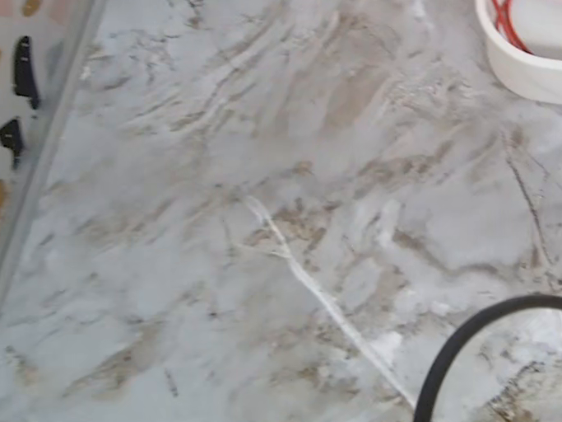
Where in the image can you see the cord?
(502,307)

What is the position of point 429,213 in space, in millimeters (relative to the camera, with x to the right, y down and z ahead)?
(98, 2, 354)

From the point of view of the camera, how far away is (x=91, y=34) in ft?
1.602

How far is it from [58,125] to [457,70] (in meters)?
0.301

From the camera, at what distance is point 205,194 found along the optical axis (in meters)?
0.409

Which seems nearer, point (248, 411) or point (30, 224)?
point (248, 411)

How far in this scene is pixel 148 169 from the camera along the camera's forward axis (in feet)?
1.406

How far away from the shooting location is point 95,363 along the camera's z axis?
1.293 feet

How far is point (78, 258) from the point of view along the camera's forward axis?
42.2 cm

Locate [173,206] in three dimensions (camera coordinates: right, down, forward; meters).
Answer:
(-0.067, -0.005, 0.413)

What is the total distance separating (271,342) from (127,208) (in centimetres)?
13.8

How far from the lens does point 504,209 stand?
1.111 feet

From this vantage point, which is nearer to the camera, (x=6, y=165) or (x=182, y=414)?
(x=182, y=414)

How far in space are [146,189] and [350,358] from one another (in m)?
0.183

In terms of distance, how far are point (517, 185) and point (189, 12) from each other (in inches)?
11.36

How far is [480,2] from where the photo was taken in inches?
12.42

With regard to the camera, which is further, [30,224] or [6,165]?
[6,165]

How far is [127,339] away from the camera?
39.3 centimetres
